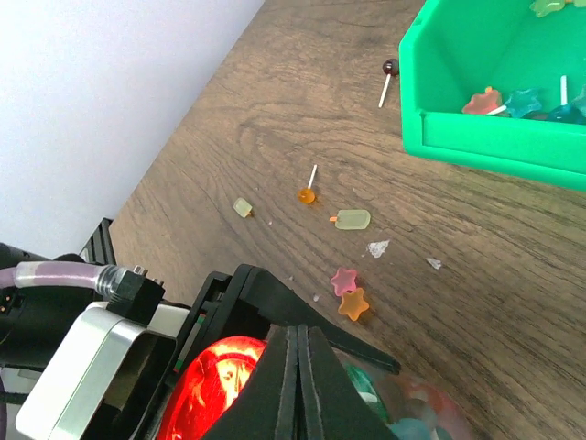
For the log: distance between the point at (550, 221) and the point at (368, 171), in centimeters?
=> ~13.2 centimeters
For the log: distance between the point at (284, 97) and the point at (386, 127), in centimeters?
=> ~17.5 centimeters
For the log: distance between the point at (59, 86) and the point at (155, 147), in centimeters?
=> ~17.7 centimeters
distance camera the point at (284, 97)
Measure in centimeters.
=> ~42.8 centimeters
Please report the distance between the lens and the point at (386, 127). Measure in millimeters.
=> ~294 millimeters
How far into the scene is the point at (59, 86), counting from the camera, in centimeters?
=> ~56.7 centimeters
